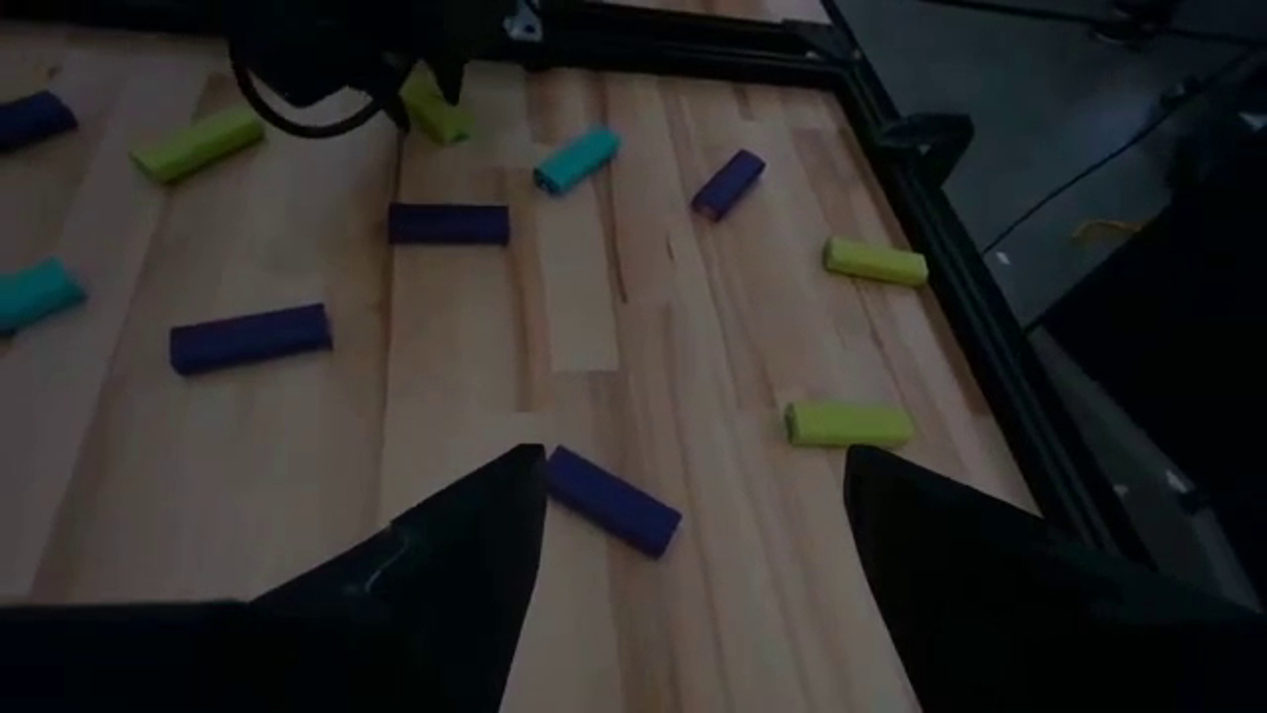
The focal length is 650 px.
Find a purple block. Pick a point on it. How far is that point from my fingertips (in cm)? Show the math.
Where the fingertips would meet: at (701, 469), depth ≈ 10.9 cm
Purple block: at (610, 500), depth ≈ 33.1 cm
Forward = object depth - fingertip depth = 33.1 - 10.9 = 22.2 cm
Right of the fingertips ≈ -2.5 cm
Down from the fingertips ≈ 5.4 cm
Distance = √(forward² + right² + down²) = √(22.2² + (-2.5)² + 5.4²) = 23.0 cm
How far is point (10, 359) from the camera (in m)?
0.325
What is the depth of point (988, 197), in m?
2.020
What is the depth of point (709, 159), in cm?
52.0
